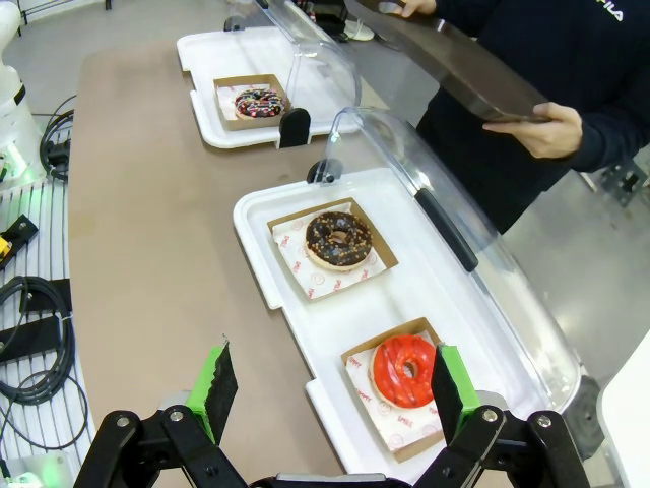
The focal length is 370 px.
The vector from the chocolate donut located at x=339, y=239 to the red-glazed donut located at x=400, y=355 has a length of 18 cm.
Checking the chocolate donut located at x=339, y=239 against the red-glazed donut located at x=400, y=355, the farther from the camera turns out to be the chocolate donut.
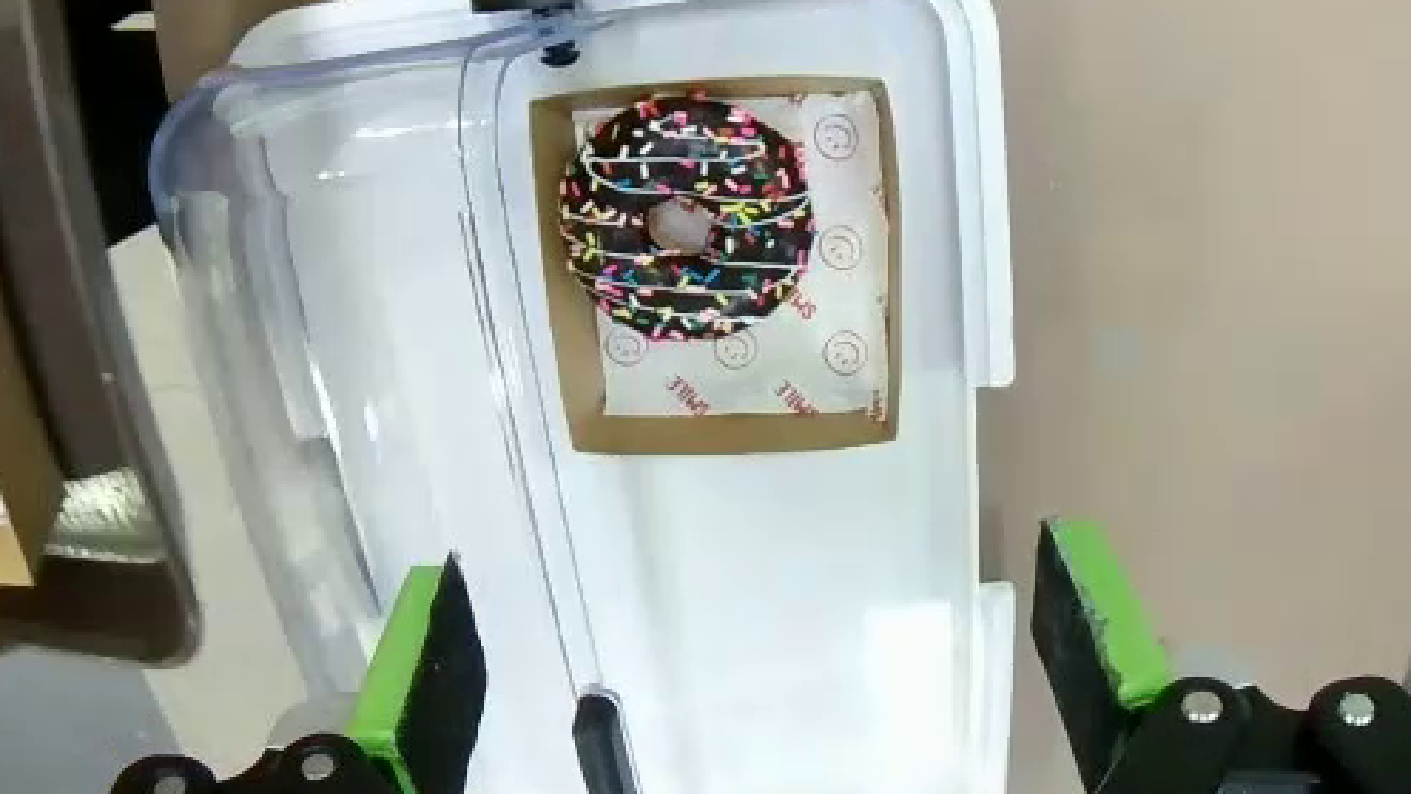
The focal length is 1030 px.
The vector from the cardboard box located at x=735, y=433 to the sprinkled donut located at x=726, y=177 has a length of 11 cm.
